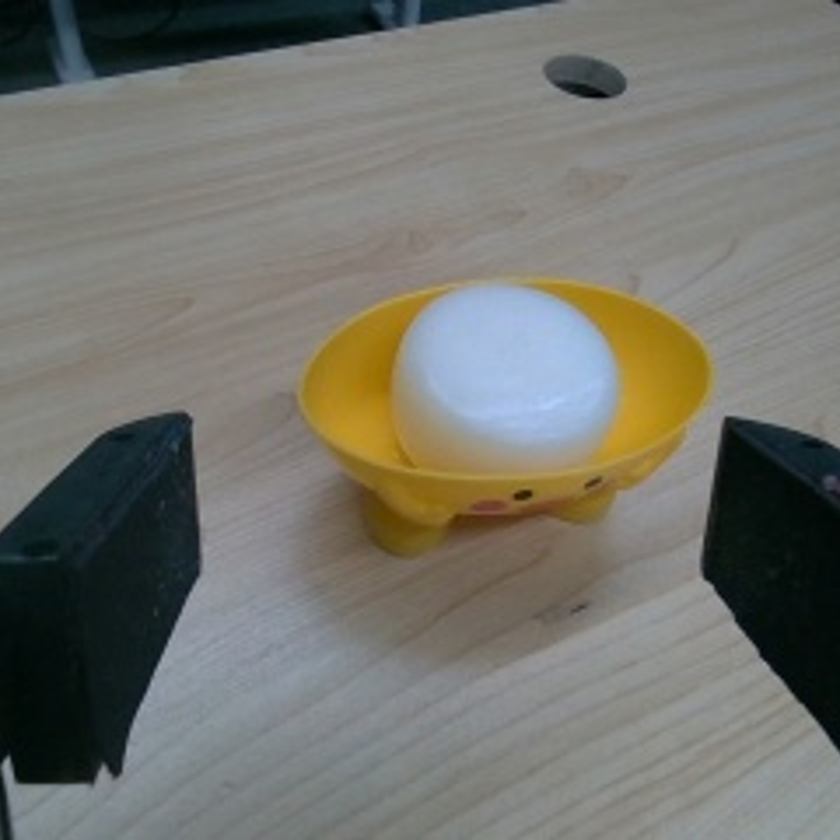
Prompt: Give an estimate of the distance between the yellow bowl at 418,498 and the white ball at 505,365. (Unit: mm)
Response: Just about 44 millimeters.

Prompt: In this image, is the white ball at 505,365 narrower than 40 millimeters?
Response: No

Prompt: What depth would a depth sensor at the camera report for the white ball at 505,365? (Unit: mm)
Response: About 211 millimeters.

